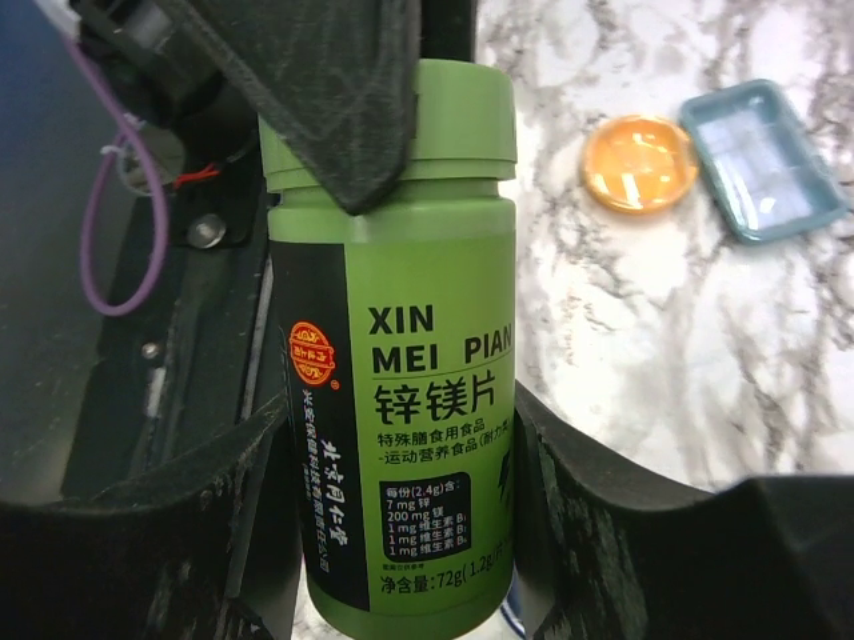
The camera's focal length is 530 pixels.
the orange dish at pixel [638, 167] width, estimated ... 7.4 centimetres.
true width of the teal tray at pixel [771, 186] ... 6.9 centimetres.
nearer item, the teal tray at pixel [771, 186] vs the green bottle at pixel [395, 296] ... The green bottle.
